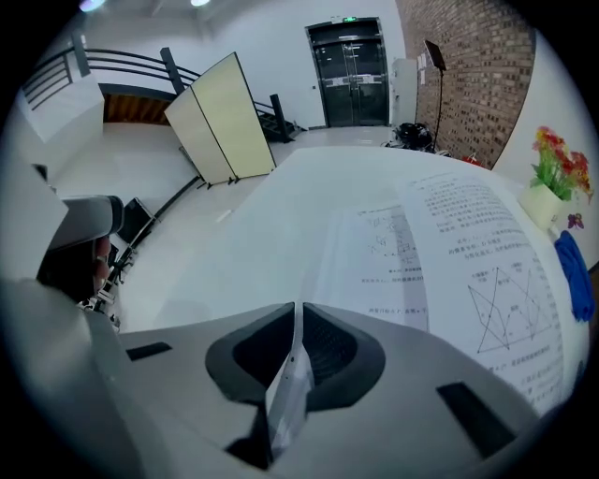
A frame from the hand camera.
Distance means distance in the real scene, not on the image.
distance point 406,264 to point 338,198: 5 inches
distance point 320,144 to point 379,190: 131 inches
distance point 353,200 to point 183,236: 98 inches
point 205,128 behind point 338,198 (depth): 59 inches
